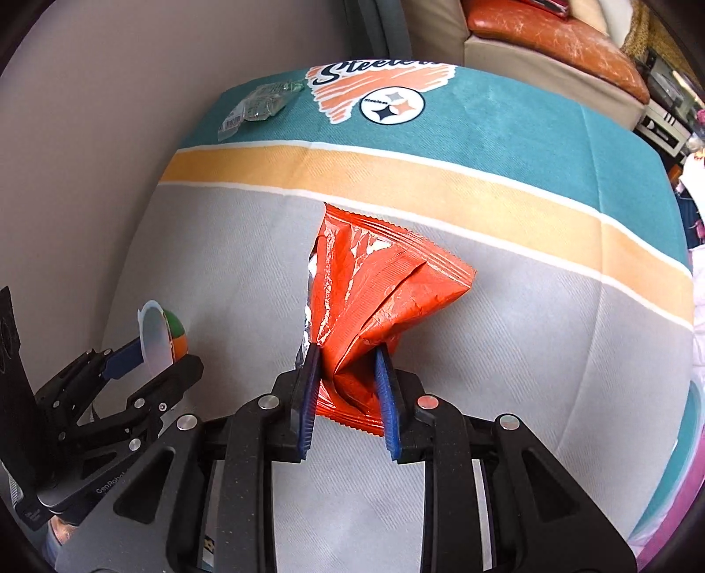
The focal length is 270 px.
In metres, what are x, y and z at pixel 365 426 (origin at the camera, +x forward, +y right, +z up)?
(0.108, 0.008, -0.063)

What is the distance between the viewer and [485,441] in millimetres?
63

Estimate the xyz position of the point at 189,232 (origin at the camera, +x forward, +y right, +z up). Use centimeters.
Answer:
(22.3, -15.0, 4.8)

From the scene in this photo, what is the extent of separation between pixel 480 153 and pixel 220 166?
241mm

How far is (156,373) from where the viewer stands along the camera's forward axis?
0.474 feet

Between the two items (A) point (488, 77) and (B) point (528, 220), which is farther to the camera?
(A) point (488, 77)

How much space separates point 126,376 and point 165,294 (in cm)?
10.9

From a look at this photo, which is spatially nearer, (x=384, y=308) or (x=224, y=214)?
(x=384, y=308)

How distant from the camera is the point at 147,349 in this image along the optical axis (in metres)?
0.150

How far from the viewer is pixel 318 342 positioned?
0.117m

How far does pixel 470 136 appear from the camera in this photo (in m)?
0.177

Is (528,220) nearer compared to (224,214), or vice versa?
(528,220)

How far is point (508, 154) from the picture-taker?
0.165 m

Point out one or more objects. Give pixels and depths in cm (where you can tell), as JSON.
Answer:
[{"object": "crumpled orange snack wrapper", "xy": [375, 287], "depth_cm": 11.2}, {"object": "translucent lid", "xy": [154, 334], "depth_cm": 14.9}, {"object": "cloth", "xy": [506, 132], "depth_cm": 17.1}, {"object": "worktop", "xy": [220, 264], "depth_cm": 20.1}, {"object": "clear plastic packet", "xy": [260, 105]}]

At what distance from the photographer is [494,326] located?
0.139m

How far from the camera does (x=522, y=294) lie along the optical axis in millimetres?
139

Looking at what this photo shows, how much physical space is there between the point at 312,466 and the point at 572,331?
0.182 m

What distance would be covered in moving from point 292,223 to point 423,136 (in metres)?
0.124
